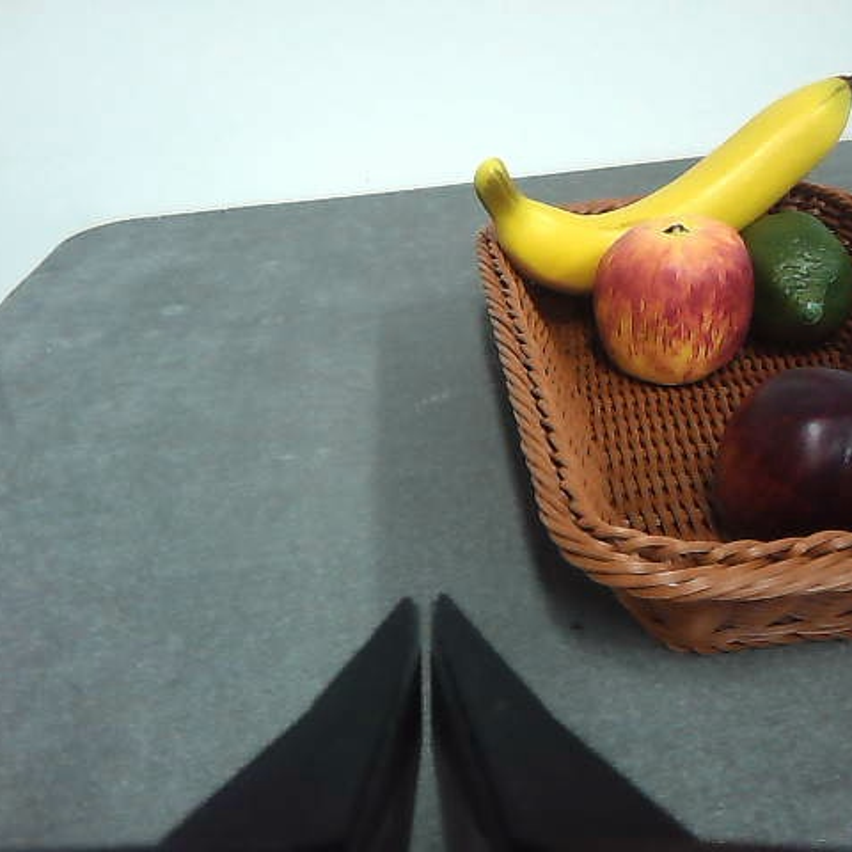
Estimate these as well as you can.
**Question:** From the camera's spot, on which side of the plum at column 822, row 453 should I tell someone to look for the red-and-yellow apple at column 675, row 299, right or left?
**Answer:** left

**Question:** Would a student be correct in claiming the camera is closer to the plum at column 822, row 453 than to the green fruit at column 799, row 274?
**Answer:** yes

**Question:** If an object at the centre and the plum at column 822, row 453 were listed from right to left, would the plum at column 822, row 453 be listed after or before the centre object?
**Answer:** before

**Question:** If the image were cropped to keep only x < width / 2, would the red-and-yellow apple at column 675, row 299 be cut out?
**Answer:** yes

